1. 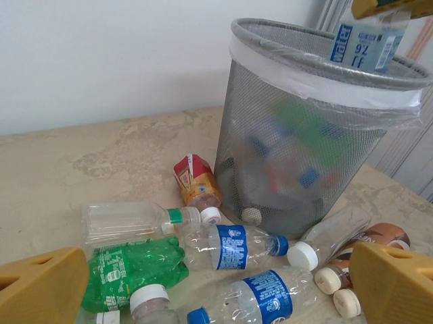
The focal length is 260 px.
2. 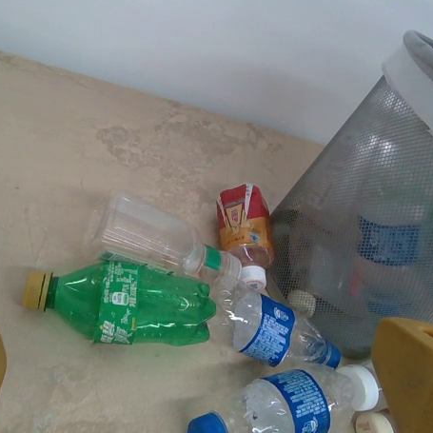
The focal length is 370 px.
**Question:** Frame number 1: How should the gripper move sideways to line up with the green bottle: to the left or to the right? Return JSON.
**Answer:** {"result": "left"}

